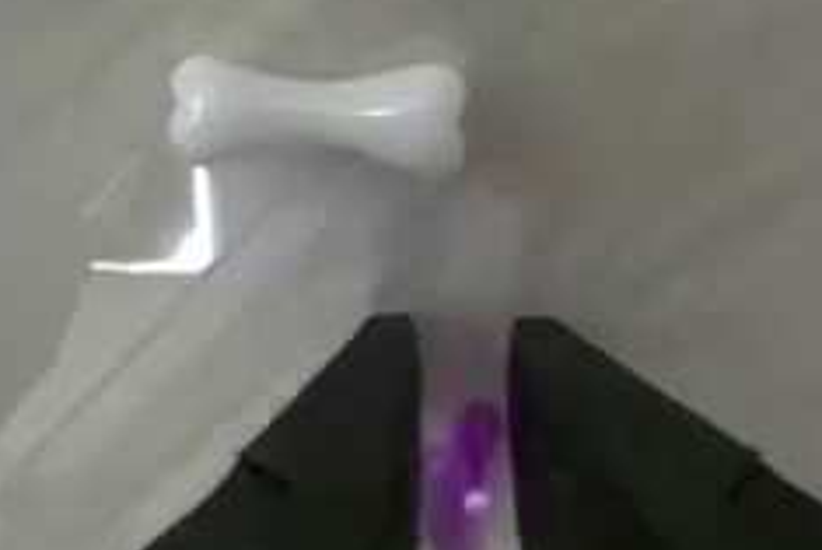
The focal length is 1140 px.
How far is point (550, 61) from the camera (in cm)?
9.4
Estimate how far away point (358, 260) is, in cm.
10.5
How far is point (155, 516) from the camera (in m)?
0.12
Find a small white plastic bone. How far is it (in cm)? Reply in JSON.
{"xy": [390, 117], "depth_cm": 9.5}
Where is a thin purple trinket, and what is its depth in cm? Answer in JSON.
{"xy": [459, 460], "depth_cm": 11.3}
